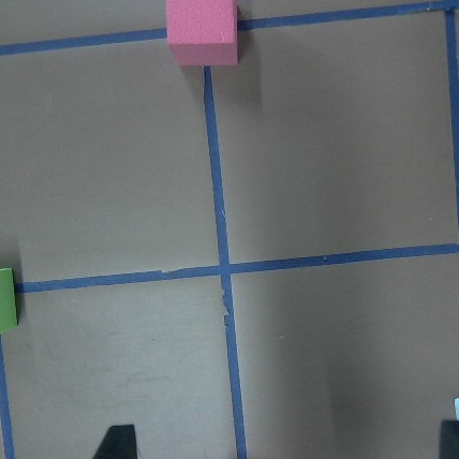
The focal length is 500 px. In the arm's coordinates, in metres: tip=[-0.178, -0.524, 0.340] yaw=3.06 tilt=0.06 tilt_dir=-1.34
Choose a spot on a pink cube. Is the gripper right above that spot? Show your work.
Pink cube: pixel (202, 21)
Spot straight below the gripper: (265, 296)
Offset right in the image ≈ -0.055 m
Offset up in the image ≈ 0.247 m
Image right, in the arm's axes = (cos(yaw), sin(yaw)) = (cos(3.06), sin(3.06)) = (-0.997, 0.082)
Image up, in the arm's axes = (-sin(yaw), cos(yaw)) = (-0.082, -0.997)
Move = offset right * image right + offset up * image up = -0.055 * (-0.997, 0.082) + 0.247 * (-0.082, -0.997) = (0.035, -0.251) m
New position = tip + move = (-0.178, -0.524) + (0.035, -0.251) = (-0.143, -0.775) m
Distance to move = sqrt(0.035^2 + (-0.251)^2) = 0.253 m
Lined up (within 0.02 m)? 0.253 >= 0.02, so no
